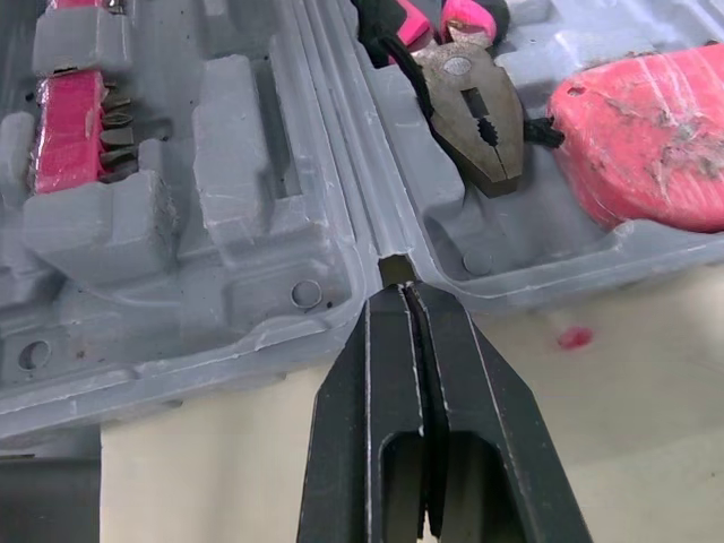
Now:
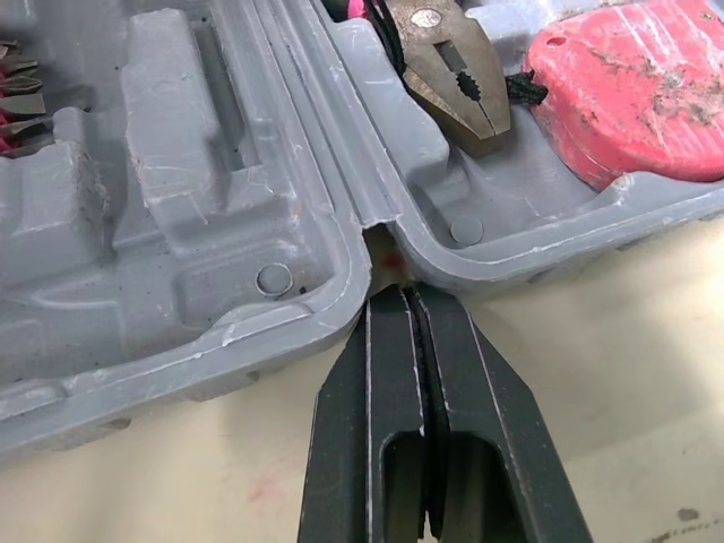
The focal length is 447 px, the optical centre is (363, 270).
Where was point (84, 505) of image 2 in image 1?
[144, 463]
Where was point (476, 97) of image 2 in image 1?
[493, 143]
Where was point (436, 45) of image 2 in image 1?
[463, 92]
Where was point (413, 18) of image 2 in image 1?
[445, 65]
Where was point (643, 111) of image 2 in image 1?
[650, 162]
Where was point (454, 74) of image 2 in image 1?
[476, 120]
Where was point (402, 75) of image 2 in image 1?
[429, 118]
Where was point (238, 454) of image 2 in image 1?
[264, 437]
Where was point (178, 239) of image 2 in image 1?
[229, 254]
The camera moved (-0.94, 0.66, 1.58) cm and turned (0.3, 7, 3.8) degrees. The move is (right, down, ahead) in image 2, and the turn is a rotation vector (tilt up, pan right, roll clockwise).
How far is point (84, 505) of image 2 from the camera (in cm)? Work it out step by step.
Same point in image 1: (144, 463)
Lens distortion: small
Corrected for the turn = (144, 463) rotated by (-0.3, -7, -3.8) degrees = (86, 496)
Shift in y = 496 - 505 = -9 px, too small to triangulate
Depth: about 8.6 cm
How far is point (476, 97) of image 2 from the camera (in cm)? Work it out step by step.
Same point in image 1: (493, 143)
Lens distortion: small
Corrected for the turn = (493, 143) rotated by (-0.3, -7, -3.8) degrees = (427, 142)
Shift in x = 427 - 476 = -49 px
Pixels from centre = 427 - 363 = 64 px
Depth = (focal length * move right - pixels from centre * move ahead) / shift = (447 * (-0.94) - 64 * 1.58) / (-49) = (-420.18 - 101.12) / (-49) = -521.3 / (-49) = 10.6 cm
